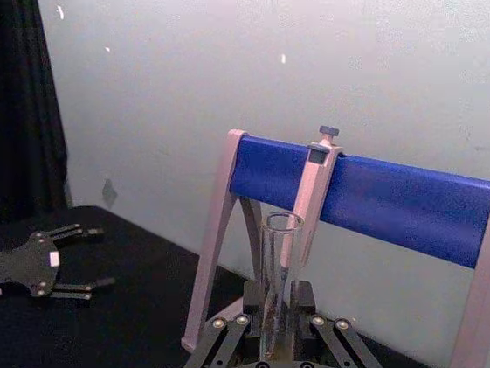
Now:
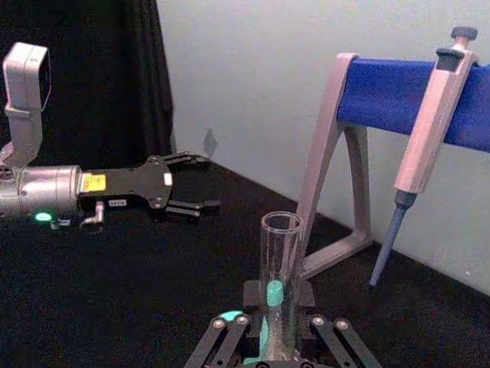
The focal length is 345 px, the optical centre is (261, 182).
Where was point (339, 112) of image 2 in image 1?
[232, 183]
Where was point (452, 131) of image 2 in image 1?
[325, 211]
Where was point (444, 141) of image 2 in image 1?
[319, 219]
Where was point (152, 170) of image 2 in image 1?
[35, 249]
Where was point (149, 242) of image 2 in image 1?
[34, 321]
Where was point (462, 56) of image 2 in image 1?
[328, 152]
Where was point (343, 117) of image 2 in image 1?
[236, 188]
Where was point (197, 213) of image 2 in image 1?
[88, 296]
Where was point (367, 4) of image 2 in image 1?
[256, 79]
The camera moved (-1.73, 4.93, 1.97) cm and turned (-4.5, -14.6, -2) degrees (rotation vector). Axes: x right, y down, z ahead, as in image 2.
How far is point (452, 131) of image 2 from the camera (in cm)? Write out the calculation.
In image 1: (325, 211)
Lens distortion: small
With the camera's turn undone = (325, 211) rotated by (4.5, 14.6, 2) degrees = (422, 189)
Parallax in y = 189 − 131 = 58 px
Pixels from centre = 189 − 182 = 7 px
Depth = (focal length × move down − pixels from centre × move ahead) / parallax = (345 × 4.93 − 7 × 1.97) / 58 = (1700.85 − 13.79) / 58 = 1687.06 / 58 = 29.1 cm
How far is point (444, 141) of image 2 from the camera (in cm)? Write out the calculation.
In image 1: (319, 219)
Lens distortion: small
With the camera's turn undone = (319, 219) rotated by (4.5, 14.6, 2) degrees = (414, 197)
Parallax in y = 197 − 141 = 56 px
Pixels from centre = 197 − 182 = 15 px
Depth = (focal length × move down − pixels from centre × move ahead) / parallax = (345 × 4.93 − 15 × 1.97) / 56 = (1700.85 − 29.55) / 56 = 1671.3 / 56 = 29.8 cm
